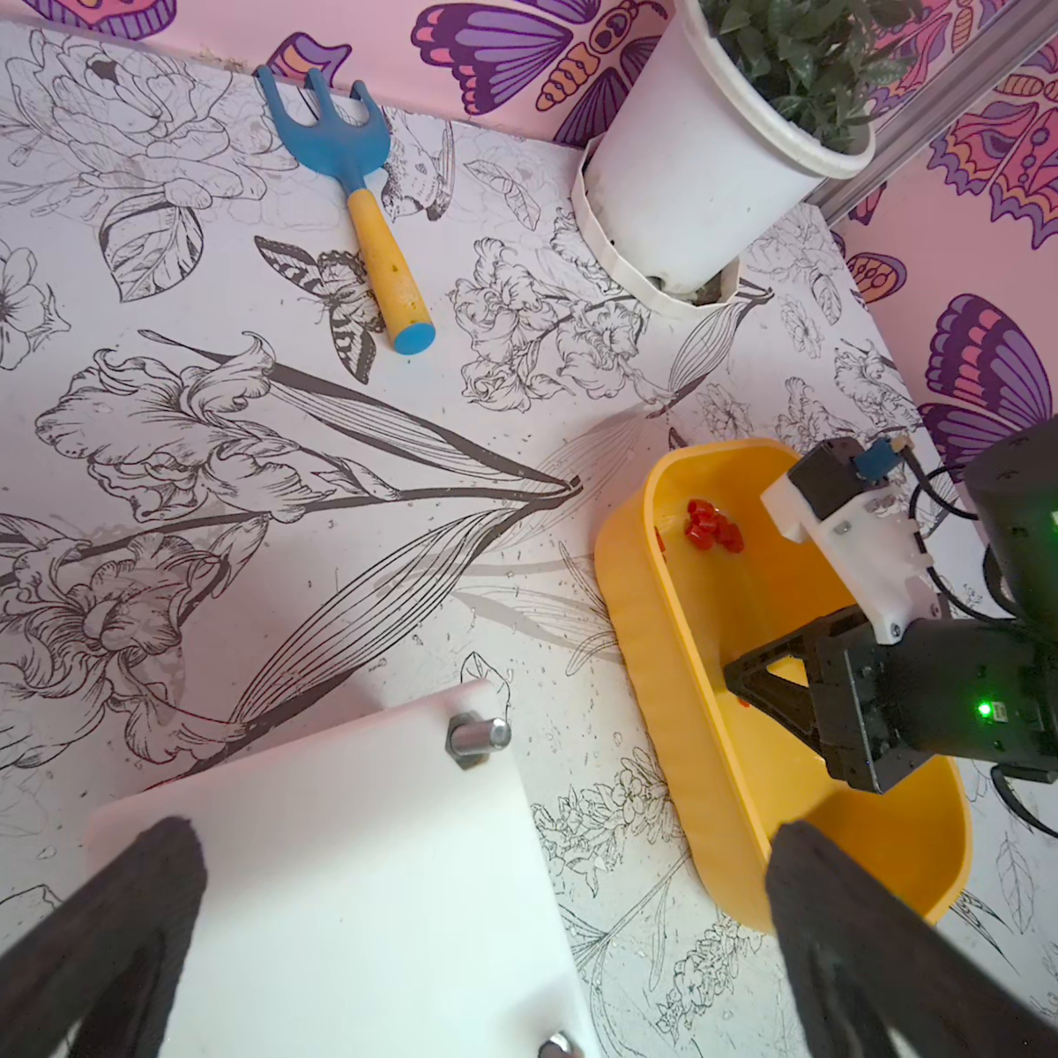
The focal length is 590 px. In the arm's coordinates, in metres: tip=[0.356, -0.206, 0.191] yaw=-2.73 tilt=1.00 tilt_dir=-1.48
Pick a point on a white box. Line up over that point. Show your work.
White box: pixel (357, 871)
Spot straight below the gripper: (369, 845)
Gap right in the image ≈ -0.002 m
Gap up in the image ≈ -0.005 m
Image right, in the arm's axes = (cos(yaw), sin(yaw)) = (cos(-2.73), sin(-2.73)) = (-0.916, -0.400)
Image up, in the arm's axes = (-sin(yaw), cos(yaw)) = (0.400, -0.916)
Move = gap right × image right + gap up × image up = -0.002 × (-0.916, -0.400) + (-0.005) × (0.400, -0.916) = (0.000, 0.005) m
Target = tip + move = (0.356, -0.206) + (0.000, 0.005) = (0.356, -0.201) m
Distance to move = √(0.000² + 0.005²) = 0.005 m
Lined up before moving (within 0.02 m)? 0.005 < 0.02, so yes
